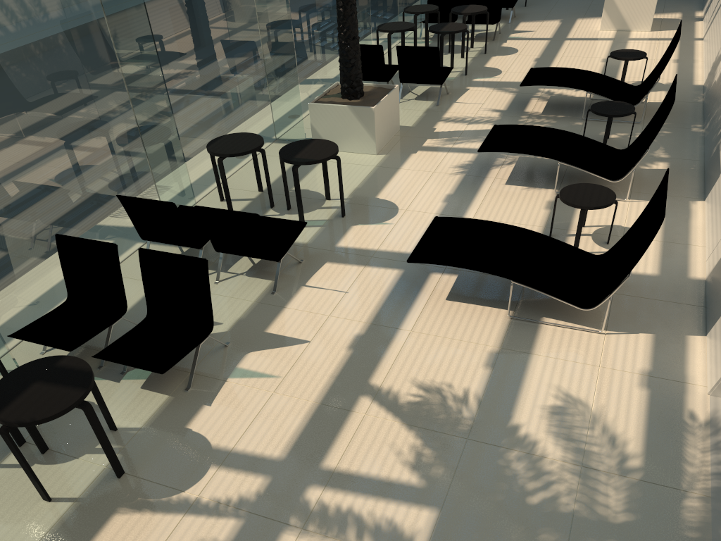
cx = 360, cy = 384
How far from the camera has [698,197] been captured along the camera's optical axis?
23.5 ft

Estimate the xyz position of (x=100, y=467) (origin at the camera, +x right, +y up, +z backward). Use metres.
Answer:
(-1.95, -0.62, -4.60)

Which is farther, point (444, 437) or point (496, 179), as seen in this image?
point (496, 179)

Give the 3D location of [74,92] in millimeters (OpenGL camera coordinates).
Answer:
(-2721, 2776, -5836)

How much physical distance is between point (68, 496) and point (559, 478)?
137 inches

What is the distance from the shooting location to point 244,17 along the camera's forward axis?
8033 mm

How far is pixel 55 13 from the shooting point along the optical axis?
5485mm

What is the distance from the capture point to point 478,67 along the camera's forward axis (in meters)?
11.5

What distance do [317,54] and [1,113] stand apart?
6202 millimetres

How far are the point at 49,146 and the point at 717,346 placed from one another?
6.12 metres

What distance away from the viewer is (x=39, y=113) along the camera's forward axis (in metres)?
5.54

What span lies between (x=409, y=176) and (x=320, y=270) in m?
2.48

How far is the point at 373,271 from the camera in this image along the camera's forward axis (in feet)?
21.0

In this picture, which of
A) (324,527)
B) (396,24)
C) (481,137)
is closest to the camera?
(324,527)

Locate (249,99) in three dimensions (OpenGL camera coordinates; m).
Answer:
(-1.54, 3.95, -8.52)

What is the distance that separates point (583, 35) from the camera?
501 inches

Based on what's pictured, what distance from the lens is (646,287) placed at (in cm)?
587

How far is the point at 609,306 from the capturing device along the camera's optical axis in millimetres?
5187

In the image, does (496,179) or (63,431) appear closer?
(63,431)

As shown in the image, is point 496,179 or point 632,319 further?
point 496,179

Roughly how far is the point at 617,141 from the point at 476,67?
422cm

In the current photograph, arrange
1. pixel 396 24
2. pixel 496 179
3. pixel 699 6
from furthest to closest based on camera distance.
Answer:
pixel 699 6 > pixel 396 24 > pixel 496 179

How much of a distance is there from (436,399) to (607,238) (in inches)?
124
